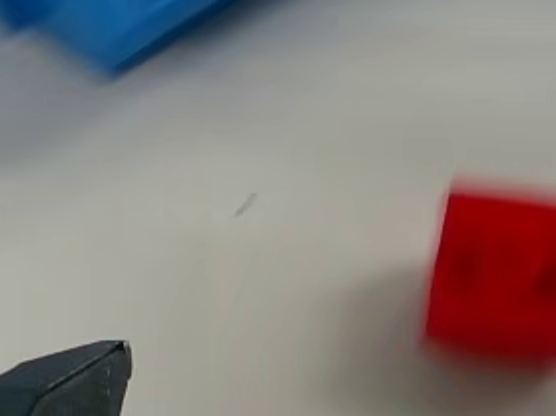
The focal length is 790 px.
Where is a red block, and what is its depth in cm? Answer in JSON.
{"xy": [509, 299], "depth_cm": 15.5}
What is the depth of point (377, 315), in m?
0.171
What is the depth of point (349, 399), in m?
0.158
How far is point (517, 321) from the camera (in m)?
0.152
